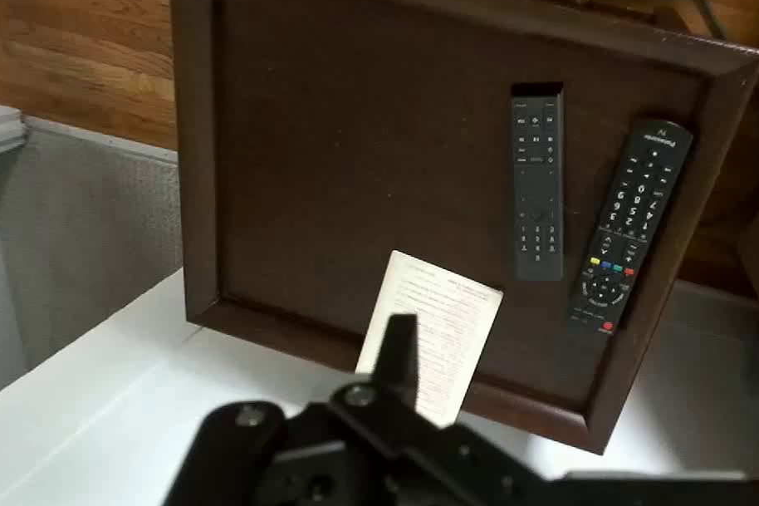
Considering only the image's vertical axis, the way the black remote at (540,187) lies from the book is up.
With the long remote at (629,226) as the reference, the book lies to the left in the picture.
Going from the black remote at (540,187) to the long remote at (629,226) in camera left/right, up/down and forward/back terms: 7.7 cm to the right, 3.6 cm down and 1.0 cm back.
